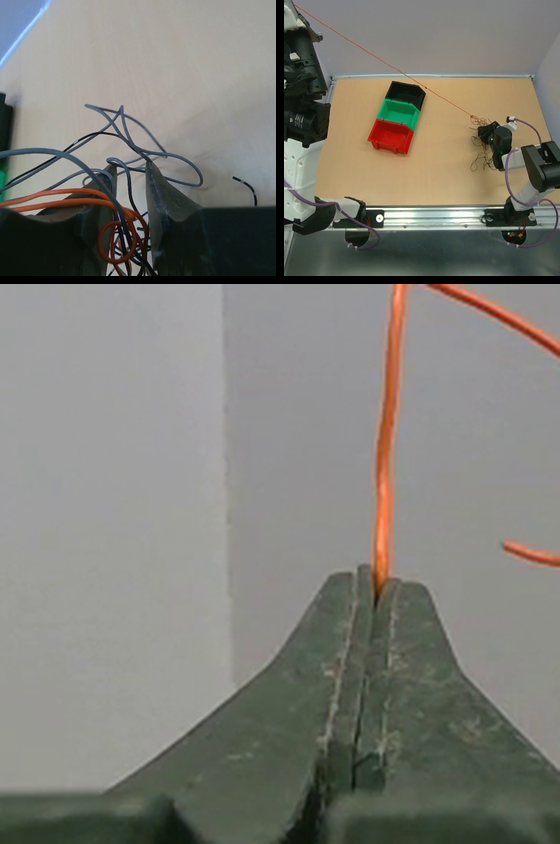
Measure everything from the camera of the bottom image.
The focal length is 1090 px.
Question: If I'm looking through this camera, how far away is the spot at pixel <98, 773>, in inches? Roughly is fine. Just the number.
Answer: 23

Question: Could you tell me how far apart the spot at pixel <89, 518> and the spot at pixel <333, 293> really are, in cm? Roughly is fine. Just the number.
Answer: 17

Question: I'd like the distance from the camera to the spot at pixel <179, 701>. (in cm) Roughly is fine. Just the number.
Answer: 62

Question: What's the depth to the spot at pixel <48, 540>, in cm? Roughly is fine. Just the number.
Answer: 54

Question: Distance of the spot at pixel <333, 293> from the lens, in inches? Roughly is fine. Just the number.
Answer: 23

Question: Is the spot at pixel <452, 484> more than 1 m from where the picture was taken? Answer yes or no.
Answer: no

